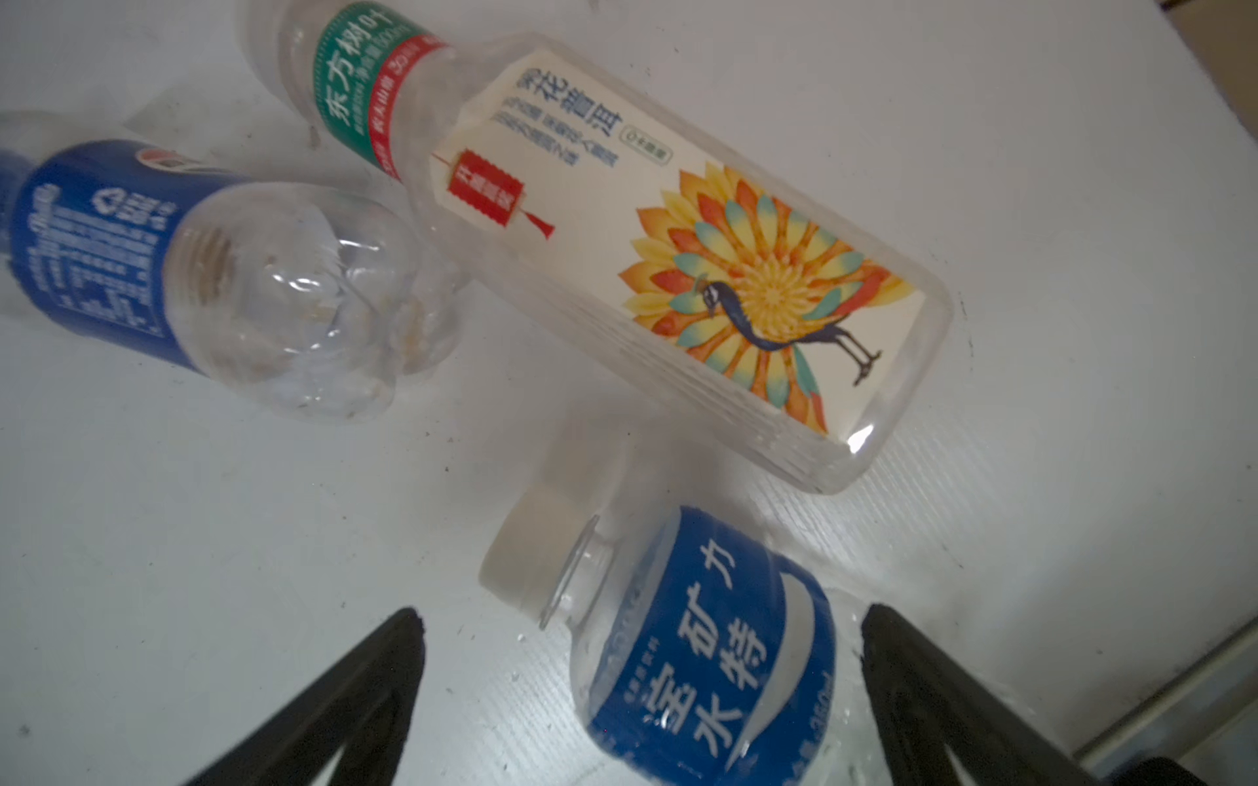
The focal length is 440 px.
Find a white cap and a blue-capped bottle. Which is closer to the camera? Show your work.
White cap: at (539, 536), depth: about 16.7 cm
Blue-capped bottle: at (272, 285), depth: about 11.4 cm
Comparison: 11.4 < 16.7
Closer to the camera: blue-capped bottle
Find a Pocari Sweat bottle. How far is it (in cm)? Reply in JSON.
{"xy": [718, 689], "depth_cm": 10.2}
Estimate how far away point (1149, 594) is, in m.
0.157
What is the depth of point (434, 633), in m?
0.166
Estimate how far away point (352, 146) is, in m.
0.134
